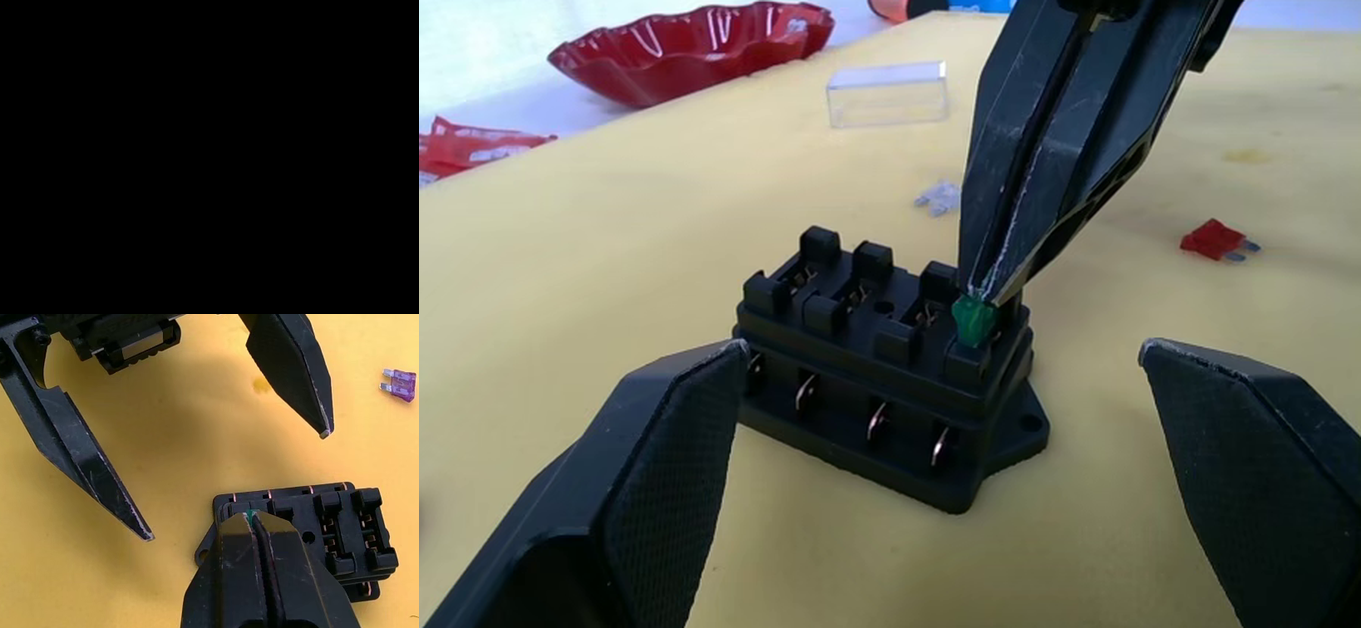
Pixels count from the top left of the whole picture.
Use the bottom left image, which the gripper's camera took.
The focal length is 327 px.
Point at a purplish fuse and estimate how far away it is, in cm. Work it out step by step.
Location: (398, 385)
Edge pixels: (381, 382), (414, 388)
Span in the image = √((414 - 381)² + (388 - 382)²) = 34 px
Physical span ≈ 1.8 cm
Distance = focal length × physical span / span in the image = 327 × 1.8 / 34 = 17.3 cm
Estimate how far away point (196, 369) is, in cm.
15.5
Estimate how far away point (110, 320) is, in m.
0.114
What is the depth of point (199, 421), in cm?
14.9
